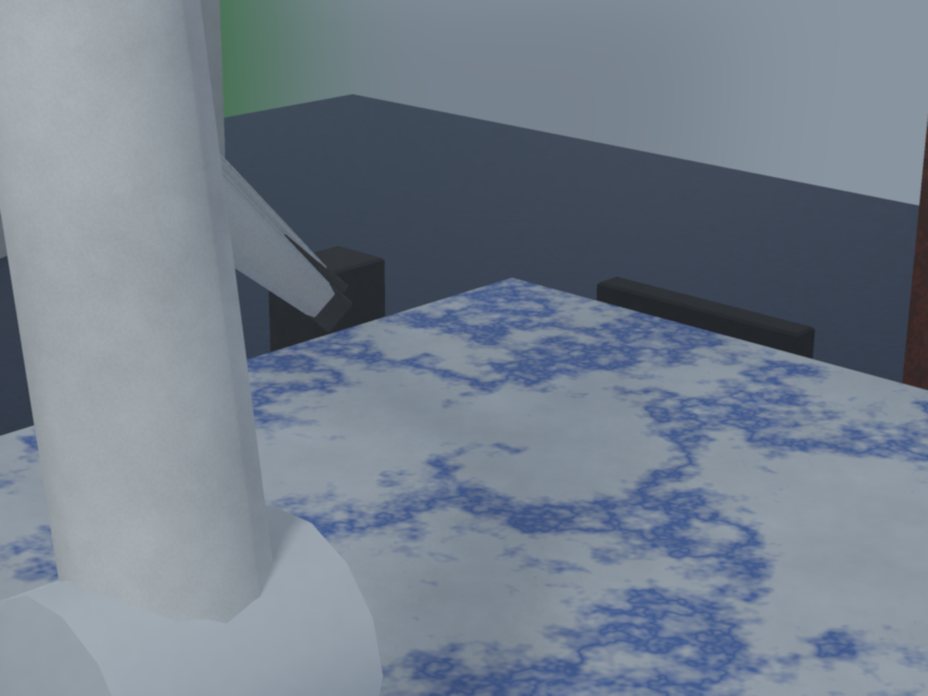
Pixel [308, 670] is at a depth of 53.1cm.
Looking at pixel [296, 494] and pixel [377, 660], the camera sits closer to pixel [377, 660].
Pixel [329, 355] is farther from the camera than pixel [316, 521] by 26.6cm.
From the lens, pixel [858, 233] is about 479.3cm away.
From where the picture was taken, pixel [366, 667] is about 54.6cm away.
